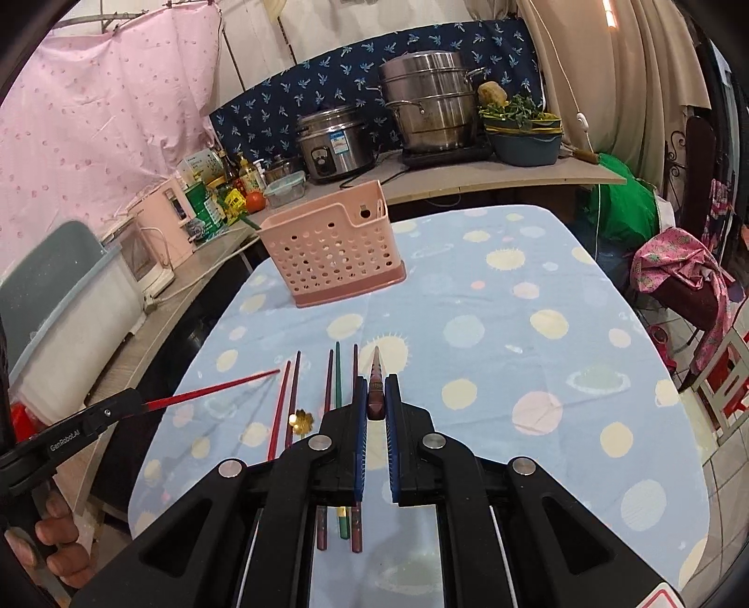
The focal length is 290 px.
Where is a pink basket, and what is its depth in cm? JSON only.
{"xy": [331, 248], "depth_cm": 39.4}
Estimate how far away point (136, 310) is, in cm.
46.3
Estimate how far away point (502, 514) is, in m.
0.060
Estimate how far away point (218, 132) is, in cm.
102.9
